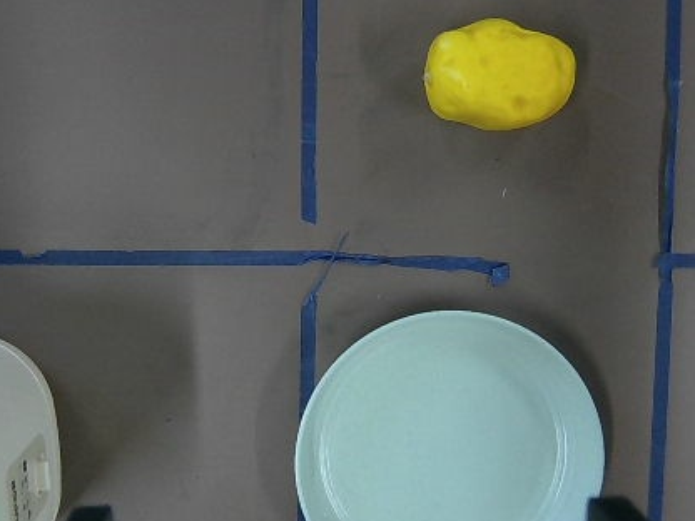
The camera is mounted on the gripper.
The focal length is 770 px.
* **sensor-to-pixel (162,334) distance:** 512 millimeters
* **point-to-point distance pixel (149,266)–pixel (371,49):** 205 millimeters
* **pixel (410,92) distance from pixel (229,182):** 133 millimeters
